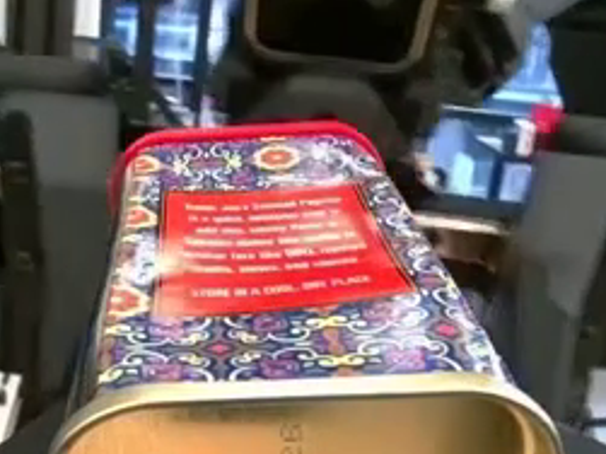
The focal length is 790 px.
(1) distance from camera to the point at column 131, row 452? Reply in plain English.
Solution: The distance from the camera to the point at column 131, row 452 is 7.0 cm.
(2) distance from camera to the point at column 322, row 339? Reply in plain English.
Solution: The distance from the camera to the point at column 322, row 339 is 7.9 cm.
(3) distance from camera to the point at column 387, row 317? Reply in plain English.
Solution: The distance from the camera to the point at column 387, row 317 is 8.2 cm.
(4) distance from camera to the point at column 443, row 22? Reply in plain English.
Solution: The distance from the camera to the point at column 443, row 22 is 20.2 cm.
